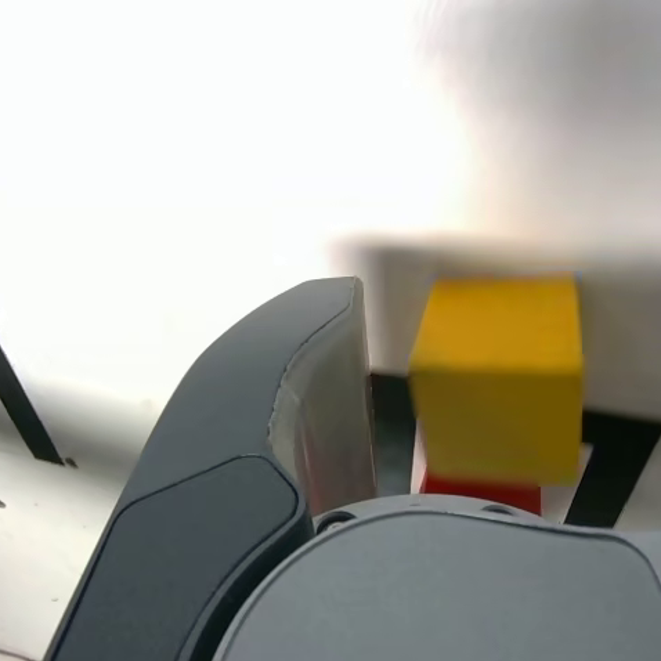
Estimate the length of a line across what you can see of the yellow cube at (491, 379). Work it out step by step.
Physical span ≈ 3.8 cm
Opposite edges: (411, 379), (581, 379)
Span in pixels = 581 - 411 = 170 px
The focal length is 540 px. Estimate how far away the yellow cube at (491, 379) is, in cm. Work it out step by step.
Depth = focal length × physical span / span in pixels = 540 × 3.8 / 170 = 12.1 cm
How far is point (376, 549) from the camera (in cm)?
5.8
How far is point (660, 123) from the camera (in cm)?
12.1
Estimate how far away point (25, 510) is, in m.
0.34
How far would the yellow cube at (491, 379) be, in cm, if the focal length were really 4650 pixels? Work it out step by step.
Depth = focal length × physical span / span in pixels = 4650 × 3.8 / 170 = 103.9 cm
